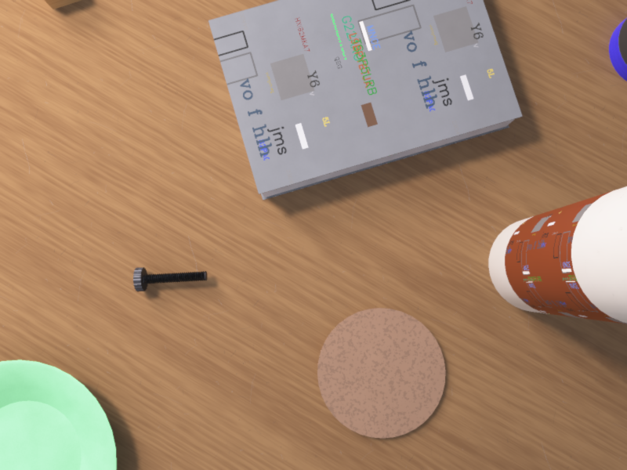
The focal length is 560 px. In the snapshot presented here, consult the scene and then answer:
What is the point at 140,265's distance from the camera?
0.46 meters

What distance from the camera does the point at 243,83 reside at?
437mm

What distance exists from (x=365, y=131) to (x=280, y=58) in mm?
89

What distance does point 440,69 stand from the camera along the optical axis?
43.6 centimetres

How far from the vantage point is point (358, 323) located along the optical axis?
44.6 centimetres

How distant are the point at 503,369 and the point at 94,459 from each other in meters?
0.33

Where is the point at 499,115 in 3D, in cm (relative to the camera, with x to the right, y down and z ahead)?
(14.4, -9.3, 43.2)

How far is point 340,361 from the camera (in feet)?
1.46

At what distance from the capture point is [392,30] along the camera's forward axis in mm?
439

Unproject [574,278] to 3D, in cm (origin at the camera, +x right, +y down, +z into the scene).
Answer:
(14.3, 2.4, 30.4)

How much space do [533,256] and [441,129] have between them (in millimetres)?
128

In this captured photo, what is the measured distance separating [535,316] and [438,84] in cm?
20.2

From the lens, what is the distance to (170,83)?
0.47 metres

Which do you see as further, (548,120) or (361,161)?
(548,120)

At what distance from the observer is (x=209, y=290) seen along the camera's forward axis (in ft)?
1.49

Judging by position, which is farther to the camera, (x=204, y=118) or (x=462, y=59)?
(x=204, y=118)

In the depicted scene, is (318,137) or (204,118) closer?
(318,137)
